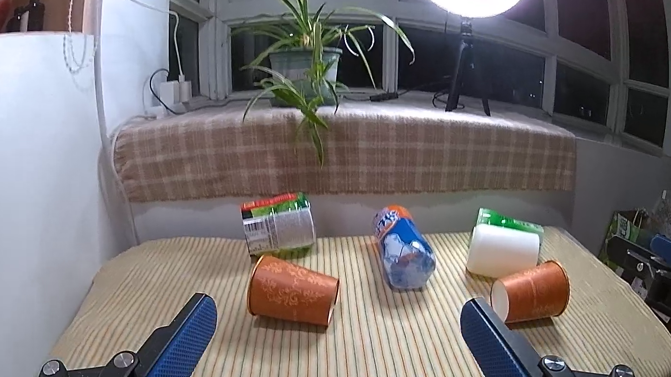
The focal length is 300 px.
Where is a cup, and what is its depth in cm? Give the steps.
Location: (285, 291)
Edge pixels: (249, 282), (336, 300)
Apparent span = √((336 − 249)² + (300 − 282)²) = 89 px
Actual span ≈ 9.0 cm
Distance = focal length × actual span ÷ apparent span = 300 × 9.0 ÷ 89 = 30.3 cm
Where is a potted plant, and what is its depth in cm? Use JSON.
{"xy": [304, 52], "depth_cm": 49.3}
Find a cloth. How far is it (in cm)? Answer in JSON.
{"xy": [378, 148], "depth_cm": 46.5}
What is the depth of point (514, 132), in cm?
46.9
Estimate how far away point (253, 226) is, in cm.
38.9
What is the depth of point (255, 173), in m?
0.468
